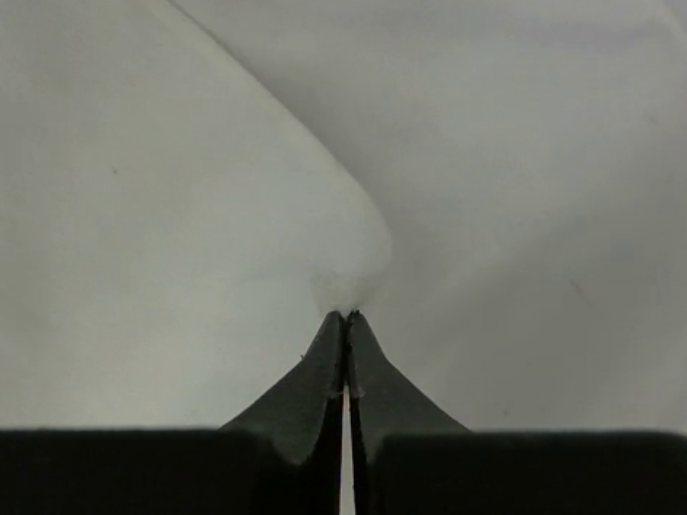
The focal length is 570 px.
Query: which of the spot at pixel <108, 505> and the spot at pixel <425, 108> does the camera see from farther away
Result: The spot at pixel <425, 108>.
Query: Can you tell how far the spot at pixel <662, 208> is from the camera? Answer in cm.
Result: 22.9 cm.
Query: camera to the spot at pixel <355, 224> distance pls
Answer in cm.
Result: 22.6 cm.
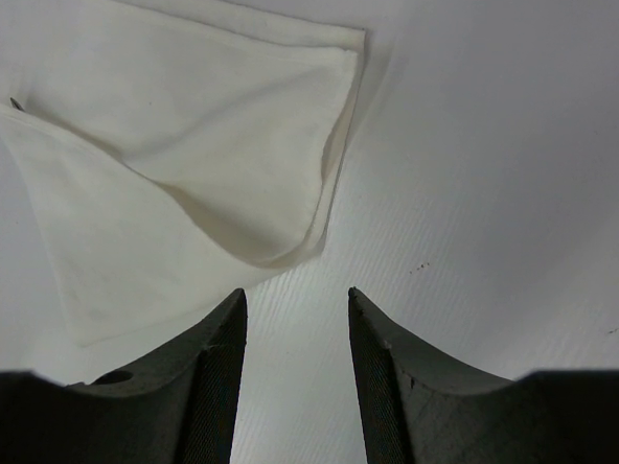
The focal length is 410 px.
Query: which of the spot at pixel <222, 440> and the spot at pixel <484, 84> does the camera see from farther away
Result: The spot at pixel <484, 84>.
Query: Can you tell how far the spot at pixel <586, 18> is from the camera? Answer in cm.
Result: 20.6 cm.
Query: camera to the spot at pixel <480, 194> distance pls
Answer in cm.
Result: 23.6 cm.
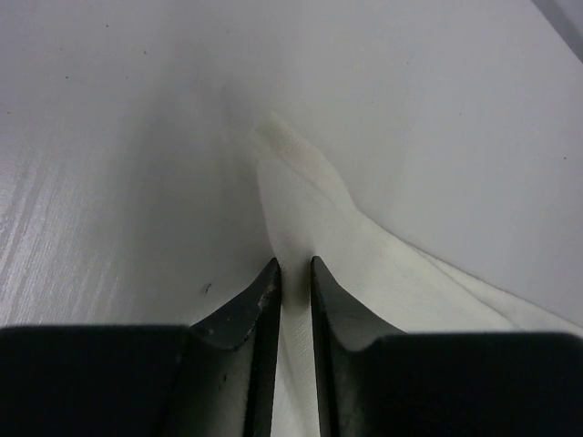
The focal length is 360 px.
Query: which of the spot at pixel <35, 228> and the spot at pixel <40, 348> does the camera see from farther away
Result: The spot at pixel <35, 228>.
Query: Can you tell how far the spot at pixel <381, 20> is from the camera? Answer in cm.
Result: 16.1 cm.
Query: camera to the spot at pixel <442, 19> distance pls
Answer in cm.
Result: 17.9 cm.
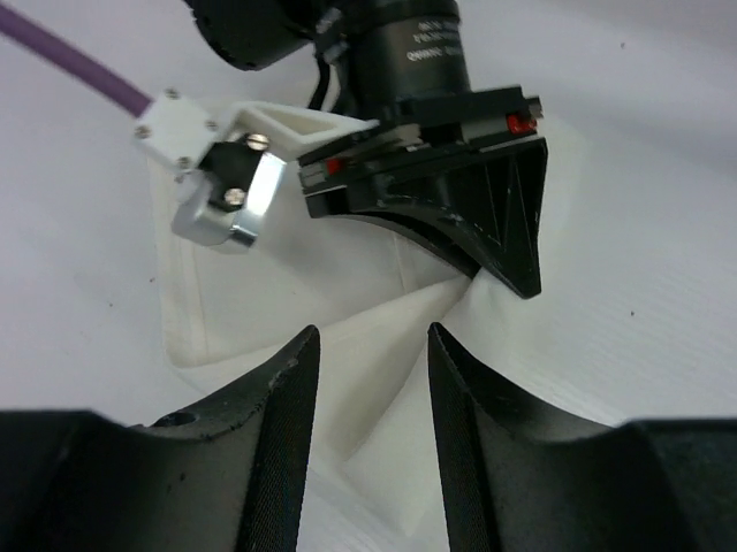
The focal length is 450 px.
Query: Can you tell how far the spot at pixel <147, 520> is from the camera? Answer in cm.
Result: 4.5 cm.
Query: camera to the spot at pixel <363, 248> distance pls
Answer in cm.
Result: 27.9 cm.
